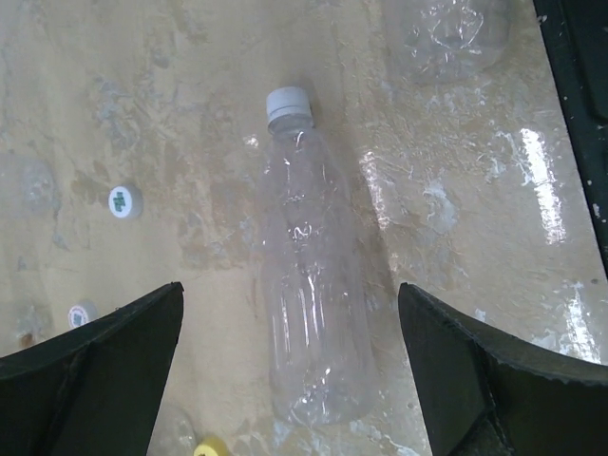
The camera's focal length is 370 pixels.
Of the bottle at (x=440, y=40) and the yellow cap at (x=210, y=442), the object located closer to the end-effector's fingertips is the bottle.
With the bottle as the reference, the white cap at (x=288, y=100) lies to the left in the picture.
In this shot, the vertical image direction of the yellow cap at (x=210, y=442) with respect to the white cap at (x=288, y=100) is down.
